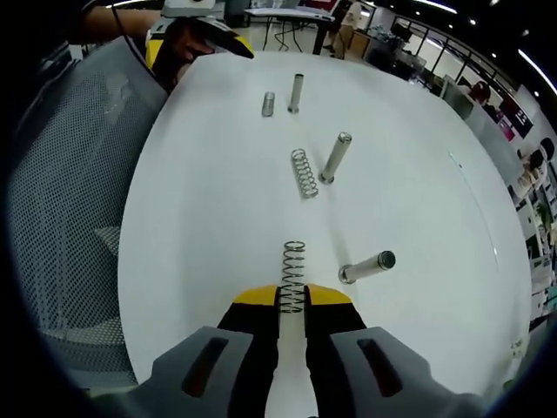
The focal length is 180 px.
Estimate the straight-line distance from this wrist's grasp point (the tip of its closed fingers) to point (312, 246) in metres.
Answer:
0.04

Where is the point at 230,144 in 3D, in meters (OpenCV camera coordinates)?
(-0.063, -0.069, 0.194)

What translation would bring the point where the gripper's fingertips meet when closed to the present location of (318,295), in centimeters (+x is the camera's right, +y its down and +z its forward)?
(1.3, -1.3, -3.5)

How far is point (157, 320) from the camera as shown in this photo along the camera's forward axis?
0.10 meters

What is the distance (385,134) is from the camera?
25.2cm

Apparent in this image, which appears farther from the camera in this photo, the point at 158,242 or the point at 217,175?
the point at 217,175

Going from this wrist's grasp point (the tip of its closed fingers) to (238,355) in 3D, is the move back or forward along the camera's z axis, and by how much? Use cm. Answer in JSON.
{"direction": "back", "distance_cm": 8.3}

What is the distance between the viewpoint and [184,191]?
158mm

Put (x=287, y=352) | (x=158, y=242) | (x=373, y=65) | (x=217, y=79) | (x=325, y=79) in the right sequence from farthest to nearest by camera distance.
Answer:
(x=373, y=65), (x=325, y=79), (x=217, y=79), (x=158, y=242), (x=287, y=352)

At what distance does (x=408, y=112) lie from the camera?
0.34 metres

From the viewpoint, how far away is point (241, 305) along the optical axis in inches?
3.15

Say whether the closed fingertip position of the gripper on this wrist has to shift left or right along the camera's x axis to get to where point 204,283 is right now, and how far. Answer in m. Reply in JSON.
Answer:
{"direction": "left", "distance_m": 0.066}

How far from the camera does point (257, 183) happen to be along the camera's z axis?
172mm

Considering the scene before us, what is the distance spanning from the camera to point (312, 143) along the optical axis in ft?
0.69

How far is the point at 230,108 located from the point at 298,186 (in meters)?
0.16

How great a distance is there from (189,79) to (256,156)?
29.4cm

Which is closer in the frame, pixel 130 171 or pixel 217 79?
pixel 130 171

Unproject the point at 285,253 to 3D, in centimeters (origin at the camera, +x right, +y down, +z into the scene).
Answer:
(0.0, 3.8, 14.3)

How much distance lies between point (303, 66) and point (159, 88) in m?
0.33

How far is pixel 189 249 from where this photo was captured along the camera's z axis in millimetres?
133

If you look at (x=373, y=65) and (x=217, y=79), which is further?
(x=373, y=65)

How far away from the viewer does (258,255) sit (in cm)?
14.0

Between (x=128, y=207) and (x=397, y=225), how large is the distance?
285 mm

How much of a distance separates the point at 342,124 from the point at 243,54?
7.33 inches

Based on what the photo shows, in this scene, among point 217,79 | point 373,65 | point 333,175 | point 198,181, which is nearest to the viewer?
point 198,181

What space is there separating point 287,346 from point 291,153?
0.18 meters

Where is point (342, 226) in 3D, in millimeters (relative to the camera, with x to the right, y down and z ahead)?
(51, 19, 161)
